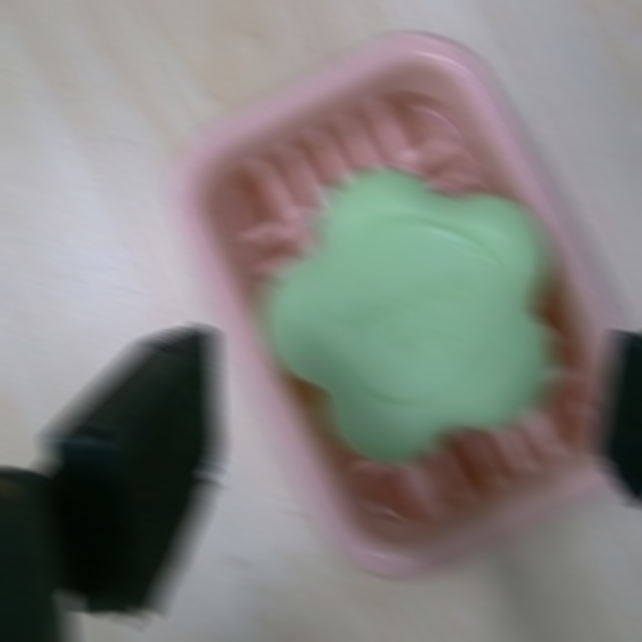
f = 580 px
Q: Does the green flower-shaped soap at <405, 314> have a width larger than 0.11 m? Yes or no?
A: No
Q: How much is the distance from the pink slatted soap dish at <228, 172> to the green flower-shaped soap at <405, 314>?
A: 0.063 m
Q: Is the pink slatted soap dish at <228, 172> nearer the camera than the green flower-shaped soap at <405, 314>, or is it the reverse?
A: The green flower-shaped soap
